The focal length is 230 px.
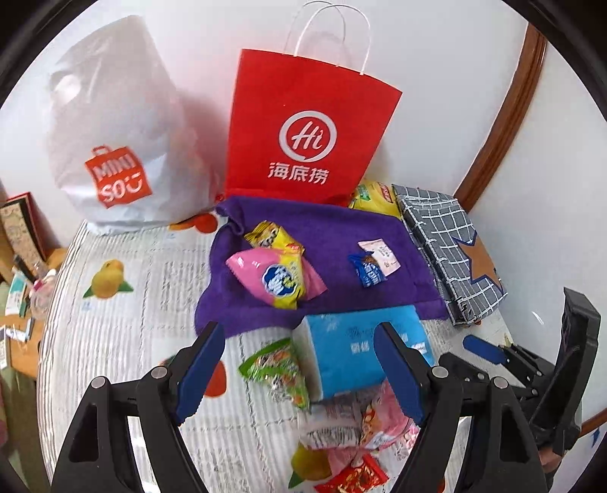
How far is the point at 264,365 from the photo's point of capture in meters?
0.212

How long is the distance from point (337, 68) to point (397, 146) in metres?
0.305

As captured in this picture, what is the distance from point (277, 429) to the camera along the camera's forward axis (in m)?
0.199

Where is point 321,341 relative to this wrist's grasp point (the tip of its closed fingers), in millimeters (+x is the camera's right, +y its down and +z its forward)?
(22, 41, 85)

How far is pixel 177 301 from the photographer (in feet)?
0.853

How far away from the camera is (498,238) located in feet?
1.658

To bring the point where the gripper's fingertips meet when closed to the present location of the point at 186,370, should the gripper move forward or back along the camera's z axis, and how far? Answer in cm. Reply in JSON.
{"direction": "back", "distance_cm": 5.8}

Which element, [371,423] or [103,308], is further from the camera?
[103,308]

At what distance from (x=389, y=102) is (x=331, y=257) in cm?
25.9

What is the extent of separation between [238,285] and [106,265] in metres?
0.213

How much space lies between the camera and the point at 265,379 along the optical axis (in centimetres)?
20.5

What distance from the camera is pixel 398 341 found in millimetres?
91

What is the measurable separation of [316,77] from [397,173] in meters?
0.375

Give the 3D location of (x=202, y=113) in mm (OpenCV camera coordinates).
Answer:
(-171, -265, 325)

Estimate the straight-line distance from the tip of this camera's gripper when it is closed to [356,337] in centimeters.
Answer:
11.7

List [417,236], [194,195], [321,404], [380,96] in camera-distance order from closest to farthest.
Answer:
1. [321,404]
2. [380,96]
3. [194,195]
4. [417,236]

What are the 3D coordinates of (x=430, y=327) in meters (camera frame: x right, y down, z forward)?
(0.215, 0.105, 0.331)

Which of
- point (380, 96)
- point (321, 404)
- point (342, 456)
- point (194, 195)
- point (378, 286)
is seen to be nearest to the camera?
point (342, 456)

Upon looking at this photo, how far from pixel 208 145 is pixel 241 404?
42.0cm

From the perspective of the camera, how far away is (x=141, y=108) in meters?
0.163

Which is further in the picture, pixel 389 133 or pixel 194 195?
pixel 389 133

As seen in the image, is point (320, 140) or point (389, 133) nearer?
point (320, 140)

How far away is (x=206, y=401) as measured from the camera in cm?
19.9

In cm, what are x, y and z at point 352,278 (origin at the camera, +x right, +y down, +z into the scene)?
(8.2, 2.2, 35.0)

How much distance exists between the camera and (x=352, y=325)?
23.4cm

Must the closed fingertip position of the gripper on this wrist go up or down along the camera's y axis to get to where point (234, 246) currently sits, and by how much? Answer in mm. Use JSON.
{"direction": "up", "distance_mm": 58}

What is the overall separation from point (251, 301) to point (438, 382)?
0.710ft
